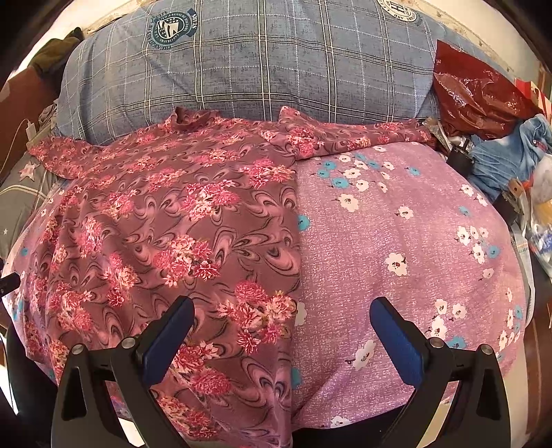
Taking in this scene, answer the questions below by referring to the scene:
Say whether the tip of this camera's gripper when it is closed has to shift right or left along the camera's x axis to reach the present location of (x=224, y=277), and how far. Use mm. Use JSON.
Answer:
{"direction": "left", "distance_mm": 48}

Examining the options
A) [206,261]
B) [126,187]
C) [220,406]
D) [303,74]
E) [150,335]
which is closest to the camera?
[150,335]

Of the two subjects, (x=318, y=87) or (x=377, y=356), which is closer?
(x=377, y=356)

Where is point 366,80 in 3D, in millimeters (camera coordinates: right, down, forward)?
(195, -348, 359)

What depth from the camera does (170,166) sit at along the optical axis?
28.2 cm

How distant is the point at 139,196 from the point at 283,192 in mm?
193

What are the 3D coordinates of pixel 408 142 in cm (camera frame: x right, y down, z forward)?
(26.9, -19.2, 35.5)

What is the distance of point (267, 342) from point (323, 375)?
0.054 metres

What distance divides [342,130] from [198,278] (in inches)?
14.37

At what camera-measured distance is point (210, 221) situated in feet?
0.670

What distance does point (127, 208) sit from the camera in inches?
8.83

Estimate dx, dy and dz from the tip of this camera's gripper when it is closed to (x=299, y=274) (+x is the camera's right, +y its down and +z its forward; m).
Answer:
(0.015, -0.003, 0.046)

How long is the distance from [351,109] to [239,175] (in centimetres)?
34.7

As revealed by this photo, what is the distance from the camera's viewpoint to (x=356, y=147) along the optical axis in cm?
31.3

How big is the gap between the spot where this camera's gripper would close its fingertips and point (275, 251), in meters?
0.061

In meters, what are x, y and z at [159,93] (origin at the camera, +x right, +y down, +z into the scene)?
(-0.288, -0.340, 0.367)

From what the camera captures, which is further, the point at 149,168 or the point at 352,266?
the point at 149,168

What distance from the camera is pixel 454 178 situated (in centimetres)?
27.7

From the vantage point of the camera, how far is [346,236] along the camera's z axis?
0.207 meters

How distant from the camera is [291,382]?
0.128m

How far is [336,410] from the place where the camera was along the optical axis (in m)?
0.122

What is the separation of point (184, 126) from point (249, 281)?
38.3 centimetres

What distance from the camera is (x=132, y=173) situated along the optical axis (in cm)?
27.7

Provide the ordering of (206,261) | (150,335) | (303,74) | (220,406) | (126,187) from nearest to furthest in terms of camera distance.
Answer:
(150,335)
(220,406)
(206,261)
(126,187)
(303,74)

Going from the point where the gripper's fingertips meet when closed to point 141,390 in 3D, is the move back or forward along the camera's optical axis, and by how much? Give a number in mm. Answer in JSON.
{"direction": "back", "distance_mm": 90}

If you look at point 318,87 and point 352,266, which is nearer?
point 352,266

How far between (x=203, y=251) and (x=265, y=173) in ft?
0.396
